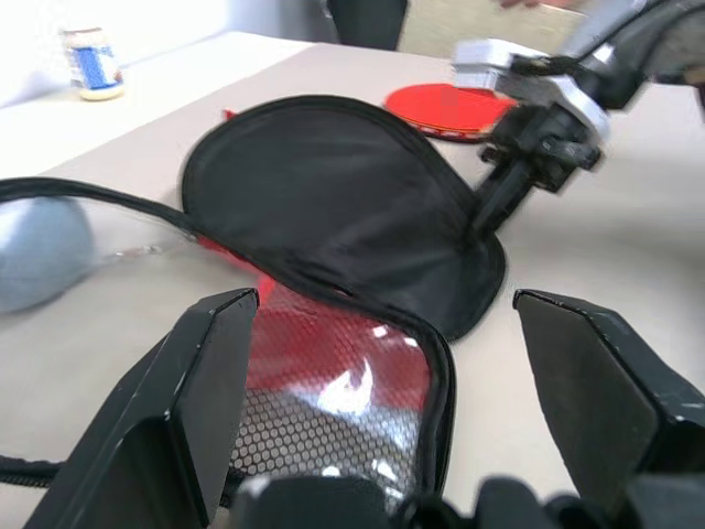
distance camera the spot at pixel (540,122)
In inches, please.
Around 11.0 inches.
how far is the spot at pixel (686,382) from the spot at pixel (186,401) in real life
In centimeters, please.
Approximately 7.2 centimeters.
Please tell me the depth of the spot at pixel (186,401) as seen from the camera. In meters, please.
Looks like 0.062 meters.
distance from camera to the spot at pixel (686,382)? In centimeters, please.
About 6.2 centimeters from the camera.
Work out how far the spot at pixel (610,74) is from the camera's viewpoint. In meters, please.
The camera is 0.274 meters from the spot at pixel (610,74).
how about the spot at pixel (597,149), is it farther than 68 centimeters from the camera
No
